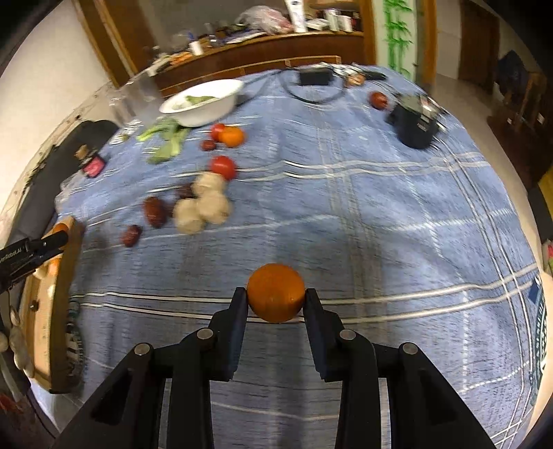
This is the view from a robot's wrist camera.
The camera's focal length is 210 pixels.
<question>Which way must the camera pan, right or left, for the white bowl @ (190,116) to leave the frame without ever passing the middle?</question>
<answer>right</answer>
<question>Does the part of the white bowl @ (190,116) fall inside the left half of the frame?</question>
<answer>yes</answer>
